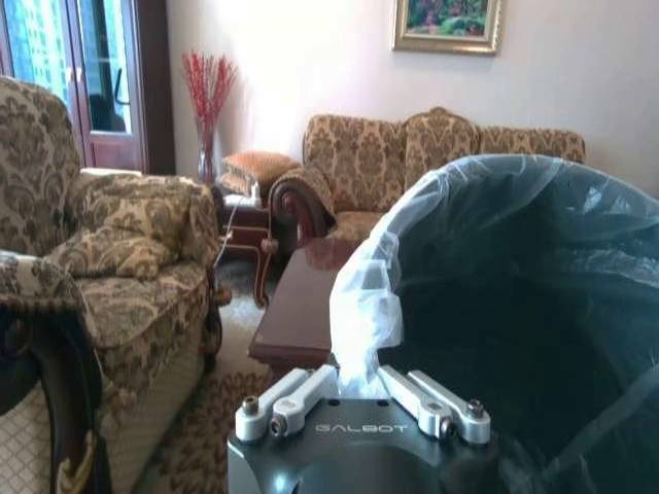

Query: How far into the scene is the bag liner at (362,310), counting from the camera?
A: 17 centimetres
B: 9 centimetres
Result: A: 17 centimetres
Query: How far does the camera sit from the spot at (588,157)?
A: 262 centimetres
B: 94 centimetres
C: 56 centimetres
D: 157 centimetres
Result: A: 262 centimetres
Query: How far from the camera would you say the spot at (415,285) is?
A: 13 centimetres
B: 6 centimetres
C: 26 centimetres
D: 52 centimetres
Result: C: 26 centimetres
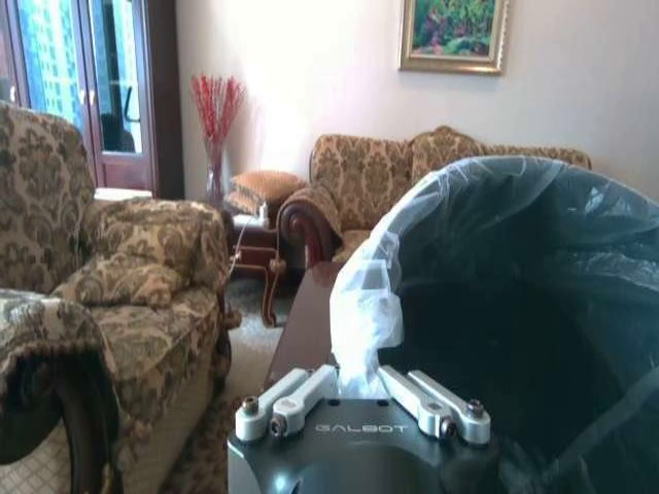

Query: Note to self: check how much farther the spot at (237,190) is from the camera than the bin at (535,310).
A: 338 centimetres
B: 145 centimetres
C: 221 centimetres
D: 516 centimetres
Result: C: 221 centimetres
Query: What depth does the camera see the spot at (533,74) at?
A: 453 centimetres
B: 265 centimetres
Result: B: 265 centimetres
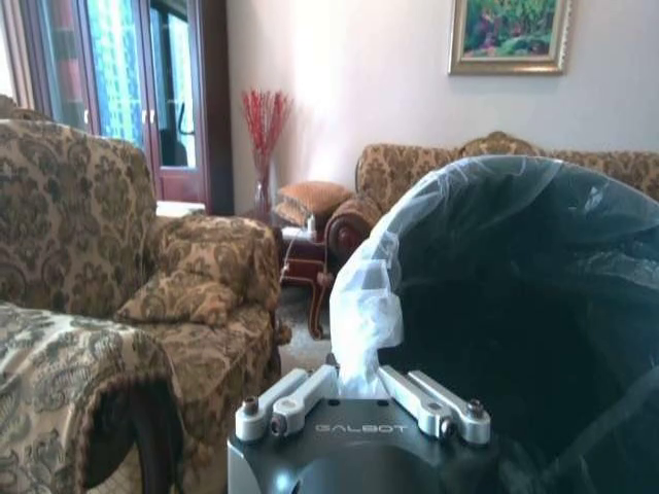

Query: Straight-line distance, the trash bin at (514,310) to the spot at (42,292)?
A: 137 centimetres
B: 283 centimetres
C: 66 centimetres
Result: A: 137 centimetres
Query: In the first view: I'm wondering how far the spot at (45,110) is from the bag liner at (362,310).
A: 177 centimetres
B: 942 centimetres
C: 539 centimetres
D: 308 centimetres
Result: A: 177 centimetres
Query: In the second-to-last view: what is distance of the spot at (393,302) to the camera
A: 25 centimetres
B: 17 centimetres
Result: B: 17 centimetres
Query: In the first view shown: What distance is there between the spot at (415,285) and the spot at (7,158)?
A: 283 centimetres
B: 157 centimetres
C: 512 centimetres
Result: B: 157 centimetres
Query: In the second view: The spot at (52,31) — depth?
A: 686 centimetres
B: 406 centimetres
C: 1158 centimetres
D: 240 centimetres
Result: D: 240 centimetres
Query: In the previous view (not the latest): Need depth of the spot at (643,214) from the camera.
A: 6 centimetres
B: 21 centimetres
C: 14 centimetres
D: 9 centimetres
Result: B: 21 centimetres
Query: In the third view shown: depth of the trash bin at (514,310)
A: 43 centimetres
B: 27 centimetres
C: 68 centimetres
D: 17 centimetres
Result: B: 27 centimetres
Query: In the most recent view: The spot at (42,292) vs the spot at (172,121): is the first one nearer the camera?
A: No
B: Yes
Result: B: Yes
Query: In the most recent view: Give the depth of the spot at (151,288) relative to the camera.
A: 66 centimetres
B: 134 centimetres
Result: B: 134 centimetres
